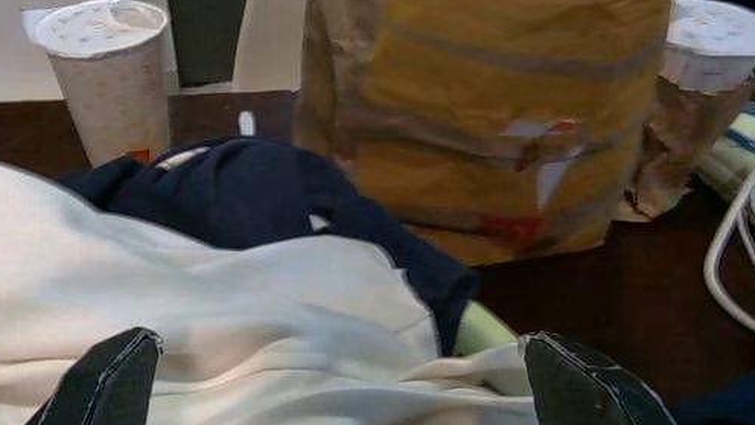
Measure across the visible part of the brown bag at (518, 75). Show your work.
Actual size ≈ 18.6 cm
Opposite edges: (305, 53), (652, 90)
Apparent size = √((652 - 305)² + (90 - 53)²) = 349 px
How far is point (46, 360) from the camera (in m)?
0.135
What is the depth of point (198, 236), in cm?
24.8
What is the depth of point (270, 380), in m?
0.134
